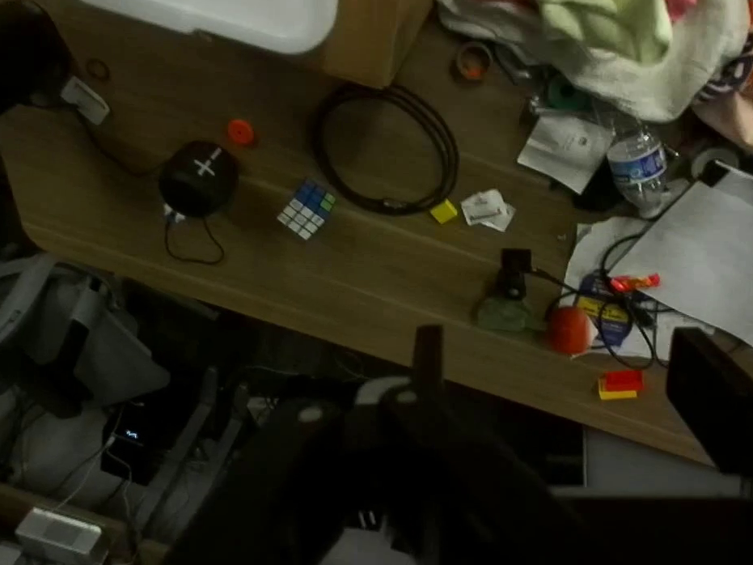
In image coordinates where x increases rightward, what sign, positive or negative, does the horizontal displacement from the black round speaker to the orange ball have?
positive
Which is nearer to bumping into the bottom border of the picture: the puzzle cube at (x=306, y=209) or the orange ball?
the orange ball
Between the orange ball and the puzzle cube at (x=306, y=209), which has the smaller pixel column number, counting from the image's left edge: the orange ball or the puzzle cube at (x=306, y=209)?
the puzzle cube
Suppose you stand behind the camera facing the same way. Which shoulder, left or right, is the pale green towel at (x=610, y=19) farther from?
left
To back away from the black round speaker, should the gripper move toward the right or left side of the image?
right
